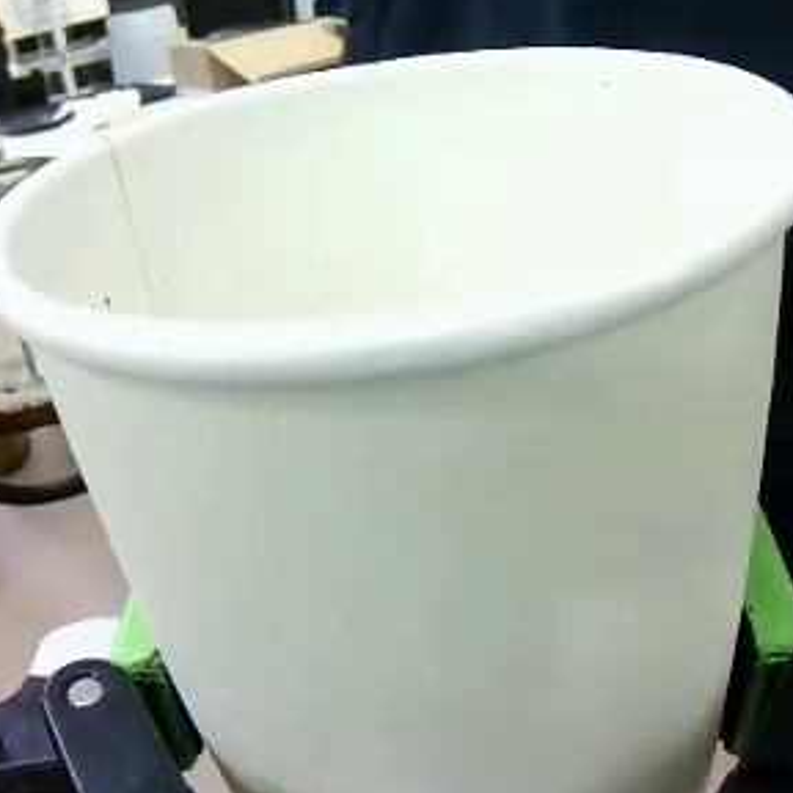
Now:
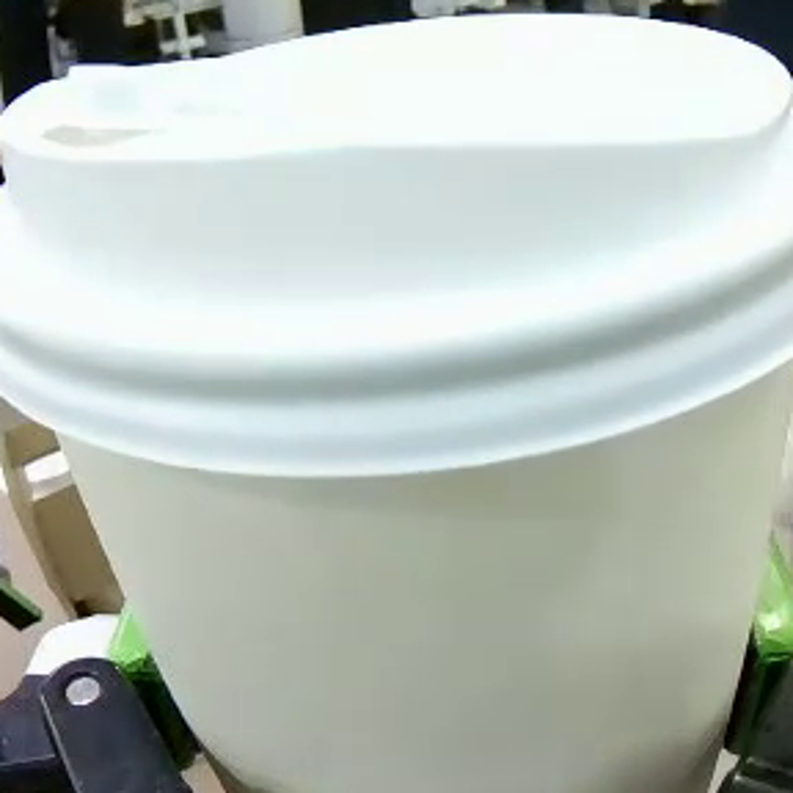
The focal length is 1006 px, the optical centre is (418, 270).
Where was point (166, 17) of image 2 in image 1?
[54, 71]
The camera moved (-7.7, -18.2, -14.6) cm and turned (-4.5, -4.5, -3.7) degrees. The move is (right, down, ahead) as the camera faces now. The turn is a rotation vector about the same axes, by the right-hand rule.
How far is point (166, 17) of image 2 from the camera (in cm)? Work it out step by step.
In image 1: (54, 71)
Lens distortion: too large to triangulate
Depth ≈ 506.7 cm
